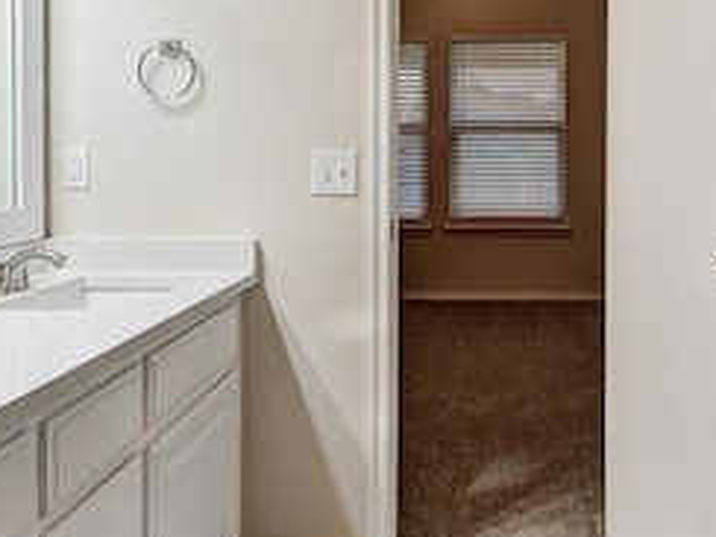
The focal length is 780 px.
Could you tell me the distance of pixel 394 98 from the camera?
6.56 ft

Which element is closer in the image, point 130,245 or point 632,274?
point 632,274

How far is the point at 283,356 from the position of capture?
6.99 feet

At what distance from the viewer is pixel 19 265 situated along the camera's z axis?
6.26 feet

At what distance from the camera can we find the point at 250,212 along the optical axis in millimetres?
2103

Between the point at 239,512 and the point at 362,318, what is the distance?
586 mm

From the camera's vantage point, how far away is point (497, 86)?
515 centimetres

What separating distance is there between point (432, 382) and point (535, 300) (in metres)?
1.74

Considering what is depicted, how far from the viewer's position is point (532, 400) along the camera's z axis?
3.49m

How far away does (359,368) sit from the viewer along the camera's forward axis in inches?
82.6

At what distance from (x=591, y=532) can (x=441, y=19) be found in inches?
147

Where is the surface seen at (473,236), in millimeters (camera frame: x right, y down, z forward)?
(825, -240, 5352)

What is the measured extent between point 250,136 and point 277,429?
78 cm

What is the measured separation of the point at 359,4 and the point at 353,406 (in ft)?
3.44

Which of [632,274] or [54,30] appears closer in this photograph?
[632,274]

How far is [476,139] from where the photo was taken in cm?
525

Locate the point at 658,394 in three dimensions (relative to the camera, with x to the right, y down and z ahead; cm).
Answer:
(68, 28, 171)

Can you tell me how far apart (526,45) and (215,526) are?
404 centimetres

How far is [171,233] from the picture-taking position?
7.01 feet

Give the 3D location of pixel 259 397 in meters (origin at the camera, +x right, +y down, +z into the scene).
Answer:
(-0.24, 0.33, 2.15)
